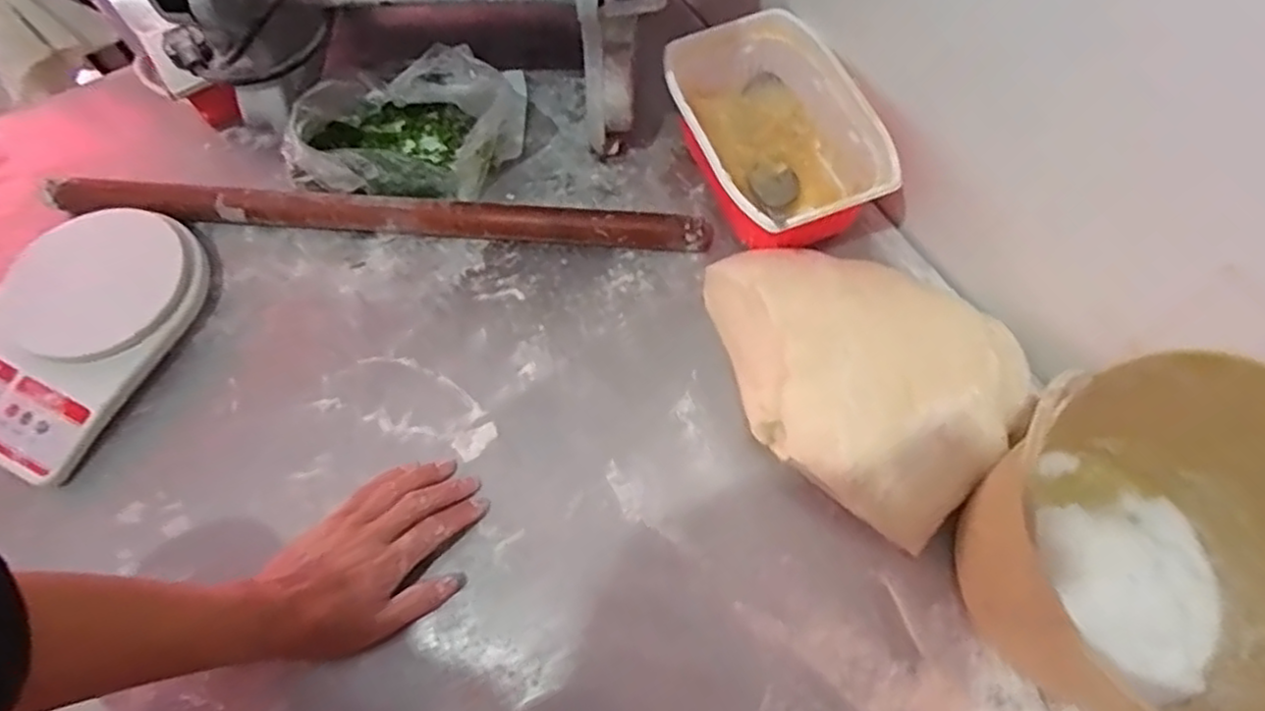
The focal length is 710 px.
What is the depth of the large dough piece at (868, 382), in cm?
52.3
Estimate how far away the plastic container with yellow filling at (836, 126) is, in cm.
60.0
